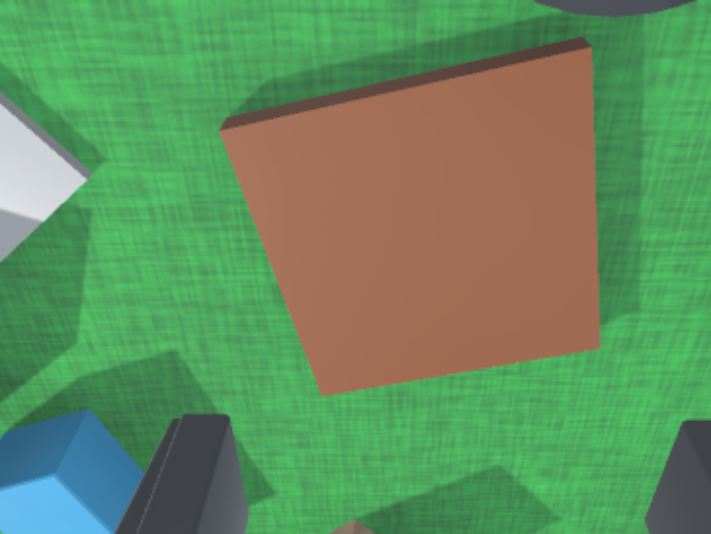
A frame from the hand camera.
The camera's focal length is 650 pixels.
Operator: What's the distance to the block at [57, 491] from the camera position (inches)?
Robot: 7.6 inches.
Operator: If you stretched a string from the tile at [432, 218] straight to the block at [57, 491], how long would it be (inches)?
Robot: 5.4 inches.
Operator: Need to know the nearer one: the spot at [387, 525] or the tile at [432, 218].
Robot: The tile at [432, 218].
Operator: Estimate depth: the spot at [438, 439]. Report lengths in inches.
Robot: 8.5 inches.
